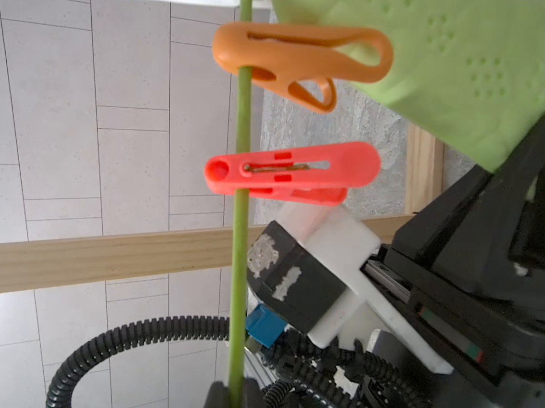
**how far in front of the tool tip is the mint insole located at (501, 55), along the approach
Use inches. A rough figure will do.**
3

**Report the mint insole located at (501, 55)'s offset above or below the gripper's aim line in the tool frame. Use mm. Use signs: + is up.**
82

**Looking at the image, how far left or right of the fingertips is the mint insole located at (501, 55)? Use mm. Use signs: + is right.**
101

